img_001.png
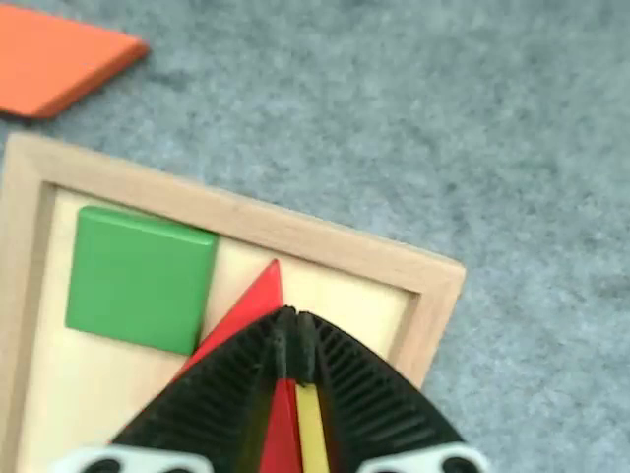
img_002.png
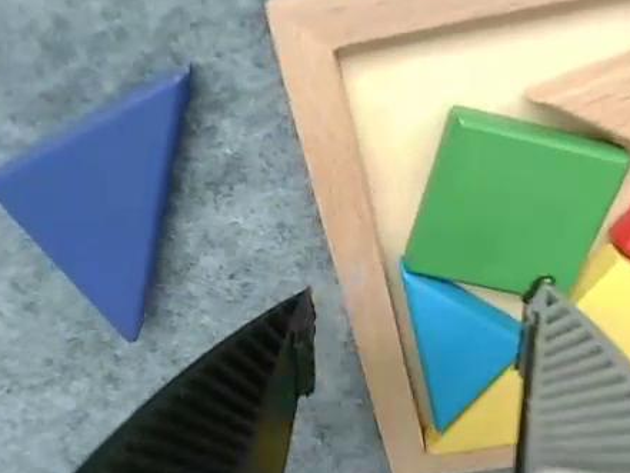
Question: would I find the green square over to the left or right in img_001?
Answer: left

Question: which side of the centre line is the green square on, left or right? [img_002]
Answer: right

